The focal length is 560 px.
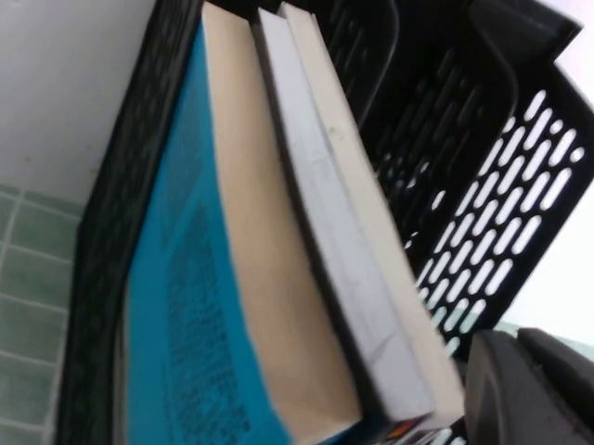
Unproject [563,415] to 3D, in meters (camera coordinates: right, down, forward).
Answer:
(0.038, 0.027, 0.081)

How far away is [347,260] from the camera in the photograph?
14.6 cm

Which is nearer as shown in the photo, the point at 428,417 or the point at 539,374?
the point at 539,374

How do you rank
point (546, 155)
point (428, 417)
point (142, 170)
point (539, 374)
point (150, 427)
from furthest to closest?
1. point (546, 155)
2. point (142, 170)
3. point (150, 427)
4. point (428, 417)
5. point (539, 374)

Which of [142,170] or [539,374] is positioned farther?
[142,170]

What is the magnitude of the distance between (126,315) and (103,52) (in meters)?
0.182

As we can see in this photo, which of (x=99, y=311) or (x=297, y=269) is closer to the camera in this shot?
(x=297, y=269)

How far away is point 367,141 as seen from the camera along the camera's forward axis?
14.50 inches

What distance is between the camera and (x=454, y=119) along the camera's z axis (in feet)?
1.012

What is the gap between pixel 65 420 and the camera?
31.6 centimetres

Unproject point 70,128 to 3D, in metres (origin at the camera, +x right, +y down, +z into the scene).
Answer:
(-0.154, -0.067, 0.384)

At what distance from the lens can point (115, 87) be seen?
36.6cm

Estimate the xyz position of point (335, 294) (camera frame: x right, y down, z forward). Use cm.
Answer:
(0.9, 1.6, 13.9)

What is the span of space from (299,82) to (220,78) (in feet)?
0.090

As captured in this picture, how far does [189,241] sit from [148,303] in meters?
0.052

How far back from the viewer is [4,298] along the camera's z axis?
1.179 feet

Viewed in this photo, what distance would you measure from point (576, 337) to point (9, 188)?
2.162 feet

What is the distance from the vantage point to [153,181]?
0.244 m

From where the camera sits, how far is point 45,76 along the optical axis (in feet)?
1.160

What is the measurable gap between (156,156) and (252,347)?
135 millimetres

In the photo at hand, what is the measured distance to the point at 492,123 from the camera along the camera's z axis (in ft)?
0.932

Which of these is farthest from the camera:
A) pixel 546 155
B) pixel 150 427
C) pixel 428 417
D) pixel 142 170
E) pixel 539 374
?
pixel 546 155

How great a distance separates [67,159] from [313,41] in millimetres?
246
